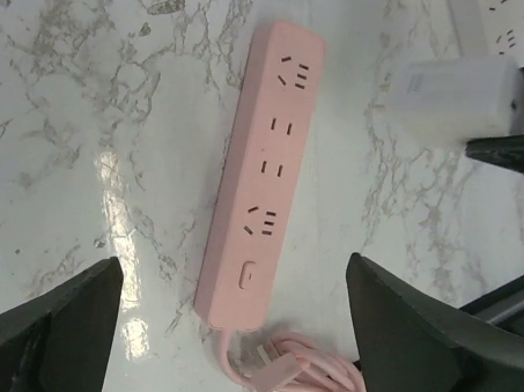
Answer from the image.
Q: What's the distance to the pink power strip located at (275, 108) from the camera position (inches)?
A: 11.4
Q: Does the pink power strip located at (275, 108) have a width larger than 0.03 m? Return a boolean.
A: true
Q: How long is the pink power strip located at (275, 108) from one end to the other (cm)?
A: 20.1
